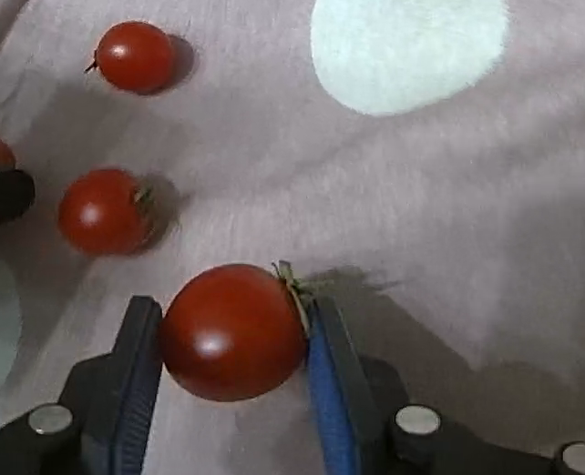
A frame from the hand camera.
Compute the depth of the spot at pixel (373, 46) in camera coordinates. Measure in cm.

Looks like 18.1 cm.

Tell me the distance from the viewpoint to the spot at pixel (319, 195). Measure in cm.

Depth: 16.6 cm.

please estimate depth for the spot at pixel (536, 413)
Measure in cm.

11.8 cm, roughly.

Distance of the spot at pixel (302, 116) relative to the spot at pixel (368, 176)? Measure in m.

0.035 m

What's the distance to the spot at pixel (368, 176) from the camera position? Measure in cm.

Around 16.4 cm.

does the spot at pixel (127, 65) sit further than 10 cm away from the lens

yes

